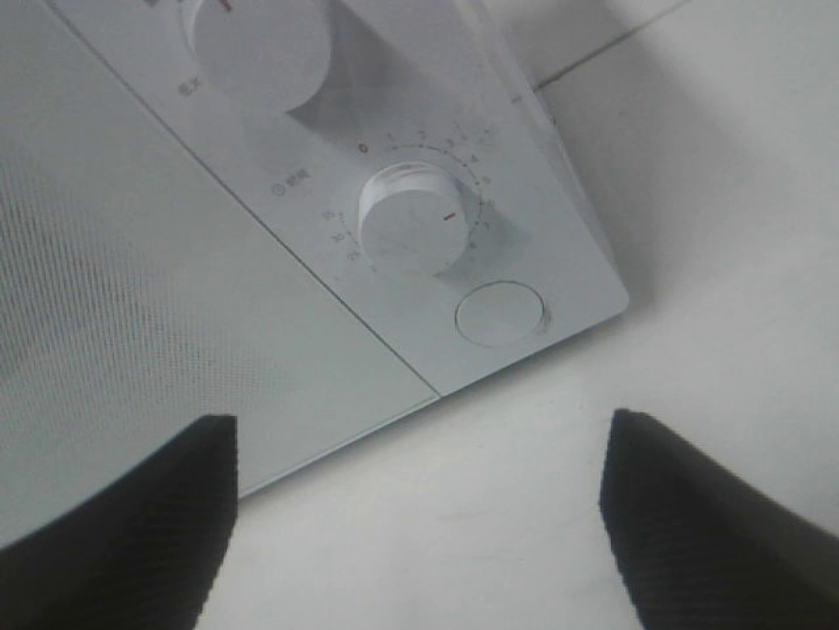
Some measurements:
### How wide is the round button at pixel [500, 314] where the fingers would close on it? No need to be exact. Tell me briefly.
The round button at pixel [500, 314]: about 35 mm.

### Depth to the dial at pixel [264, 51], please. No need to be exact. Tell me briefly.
That's 175 mm.

